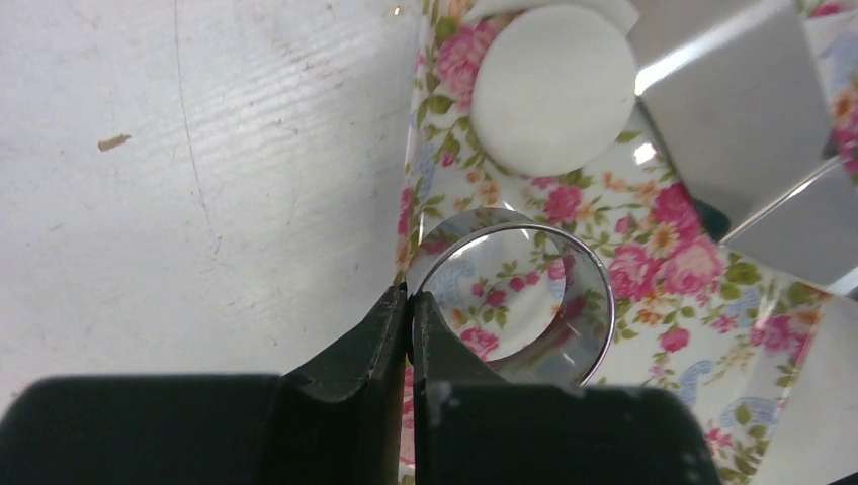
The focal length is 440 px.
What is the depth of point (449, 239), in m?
0.168
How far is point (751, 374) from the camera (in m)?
0.237
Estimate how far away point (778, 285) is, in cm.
22.2
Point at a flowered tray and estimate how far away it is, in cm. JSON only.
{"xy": [719, 318], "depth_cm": 22.2}
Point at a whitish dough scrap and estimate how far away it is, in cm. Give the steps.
Location: (552, 105)
Edge pixels: (484, 56), (624, 126)
Span in the image = √((624 - 484)² + (126 - 56)²) = 157 px
Real span ≈ 6.4 cm
Depth = focal length × real span / span in the image = 440 × 6.4 / 157 = 17.9 cm
